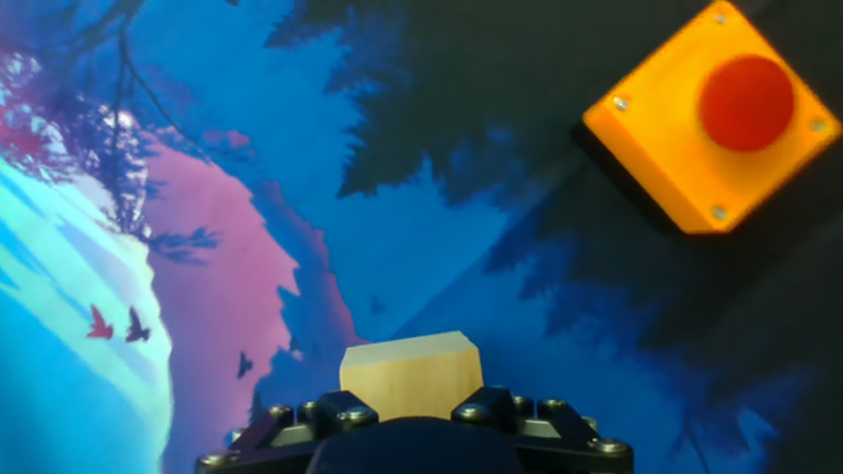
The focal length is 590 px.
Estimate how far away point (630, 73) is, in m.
0.323
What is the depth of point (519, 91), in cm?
32.1
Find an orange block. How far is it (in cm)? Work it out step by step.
Position in the image: (713, 123)
Endpoints: (652, 55), (772, 191)
Span in pixels = √((772 − 652)² + (191 − 55)²) = 181 px
Actual span ≈ 7.9 cm
Depth = focal length × actual span ÷ span in pixels = 590 × 7.9 ÷ 181 = 25.8 cm
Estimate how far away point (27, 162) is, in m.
0.313
